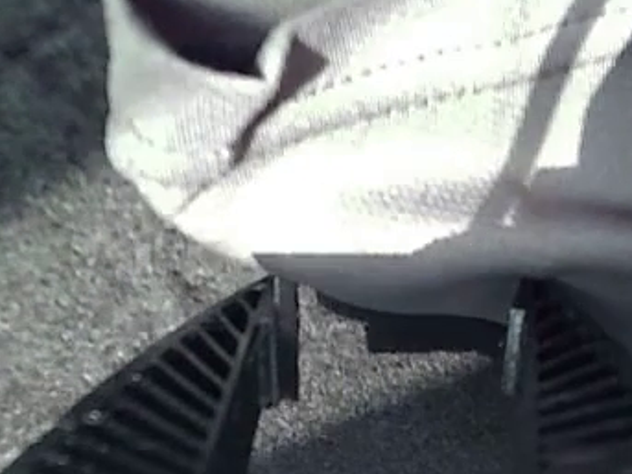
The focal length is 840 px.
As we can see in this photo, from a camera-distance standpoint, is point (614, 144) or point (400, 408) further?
point (400, 408)

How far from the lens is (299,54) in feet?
0.364

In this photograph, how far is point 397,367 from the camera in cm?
15.6

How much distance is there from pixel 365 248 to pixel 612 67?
0.140 feet

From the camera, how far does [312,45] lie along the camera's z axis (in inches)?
4.35

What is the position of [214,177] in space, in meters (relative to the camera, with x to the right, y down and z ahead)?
(-0.015, -0.009, 0.122)

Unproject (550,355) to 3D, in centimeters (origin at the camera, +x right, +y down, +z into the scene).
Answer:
(3.1, 1.5, 11.0)

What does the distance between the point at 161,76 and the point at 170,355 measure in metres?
0.037

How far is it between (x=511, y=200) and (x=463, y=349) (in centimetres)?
4.3

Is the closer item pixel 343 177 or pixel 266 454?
pixel 343 177

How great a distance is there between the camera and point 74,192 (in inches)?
5.20

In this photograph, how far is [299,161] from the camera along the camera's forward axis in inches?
4.67

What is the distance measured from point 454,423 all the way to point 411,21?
87mm

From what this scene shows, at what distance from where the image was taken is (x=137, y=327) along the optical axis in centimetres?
14.9

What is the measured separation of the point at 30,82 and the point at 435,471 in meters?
0.109

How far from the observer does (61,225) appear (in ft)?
0.446

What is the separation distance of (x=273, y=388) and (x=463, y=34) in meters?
0.060

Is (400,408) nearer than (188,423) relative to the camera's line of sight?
No

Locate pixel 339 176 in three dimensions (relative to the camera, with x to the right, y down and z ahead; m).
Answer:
(0.003, -0.009, 0.118)

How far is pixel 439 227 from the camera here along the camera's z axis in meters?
0.120

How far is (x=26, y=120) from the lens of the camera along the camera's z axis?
0.408ft
